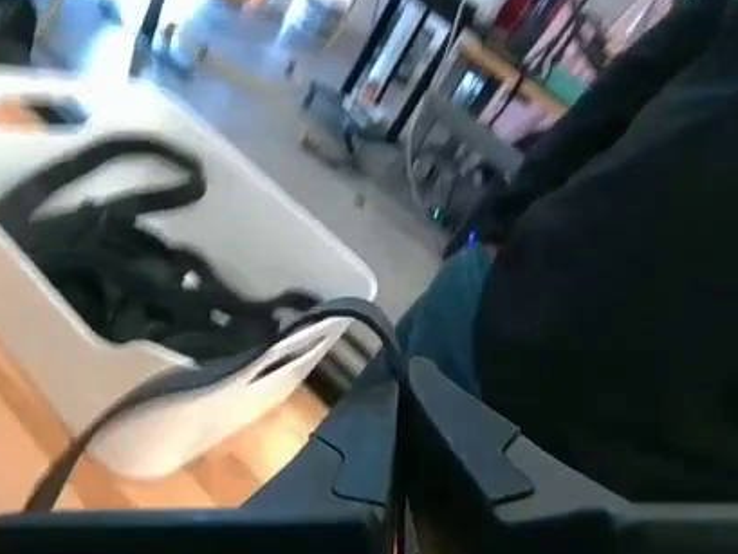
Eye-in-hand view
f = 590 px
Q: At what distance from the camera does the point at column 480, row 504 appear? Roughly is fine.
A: 6 centimeters
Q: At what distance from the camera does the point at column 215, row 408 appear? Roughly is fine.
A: 23 centimeters
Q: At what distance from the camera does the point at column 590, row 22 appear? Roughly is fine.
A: 321 centimeters
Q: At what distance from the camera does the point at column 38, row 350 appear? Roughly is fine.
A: 23 centimeters
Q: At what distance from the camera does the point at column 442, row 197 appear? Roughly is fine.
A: 336 centimeters
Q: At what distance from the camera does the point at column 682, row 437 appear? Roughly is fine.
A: 43 centimeters
